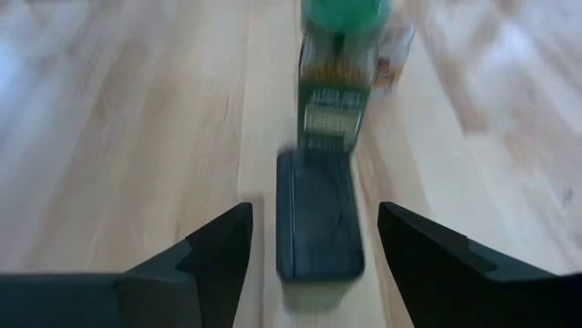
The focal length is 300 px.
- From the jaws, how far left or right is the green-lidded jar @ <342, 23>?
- 0.013 m right
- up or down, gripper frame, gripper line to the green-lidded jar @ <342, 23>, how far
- 0.071 m up
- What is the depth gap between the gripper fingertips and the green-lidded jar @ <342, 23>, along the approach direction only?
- about 0.054 m
